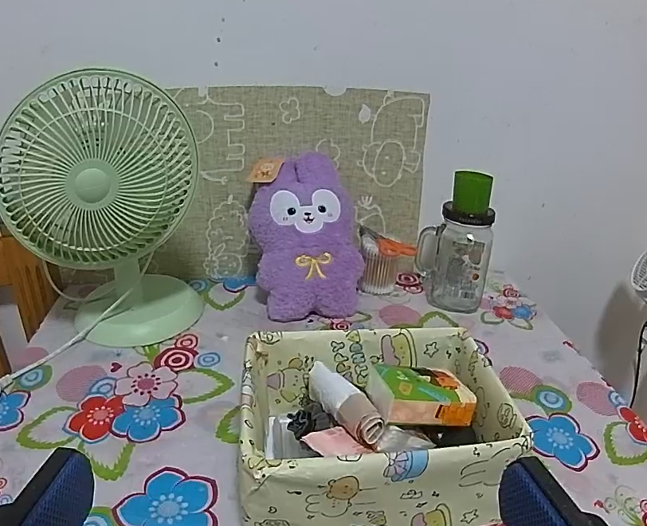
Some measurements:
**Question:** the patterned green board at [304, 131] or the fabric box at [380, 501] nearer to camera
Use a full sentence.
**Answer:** For the patterned green board at [304, 131] versus the fabric box at [380, 501], closer to the camera is the fabric box.

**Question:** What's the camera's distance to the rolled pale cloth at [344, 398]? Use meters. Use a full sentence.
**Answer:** The rolled pale cloth at [344, 398] sits 0.358 m from the camera.

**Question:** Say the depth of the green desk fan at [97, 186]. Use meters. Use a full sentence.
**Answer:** Relative to the camera, the green desk fan at [97, 186] sits at a depth of 0.431 m.

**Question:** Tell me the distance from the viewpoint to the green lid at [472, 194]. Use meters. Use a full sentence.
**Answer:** The distance between the lens and the green lid at [472, 194] is 0.612 m.

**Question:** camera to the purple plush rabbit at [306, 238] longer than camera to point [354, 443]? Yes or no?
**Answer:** Yes

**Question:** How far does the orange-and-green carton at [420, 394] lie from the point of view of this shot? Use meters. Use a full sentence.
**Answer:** The orange-and-green carton at [420, 394] is at a depth of 0.335 m.

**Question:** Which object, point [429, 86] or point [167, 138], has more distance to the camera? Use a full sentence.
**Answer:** Between point [429, 86] and point [167, 138], the object deeper in the scene is point [429, 86].

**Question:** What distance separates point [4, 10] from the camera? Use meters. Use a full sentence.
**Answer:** The z-distance from the camera to point [4, 10] is 0.521 m.

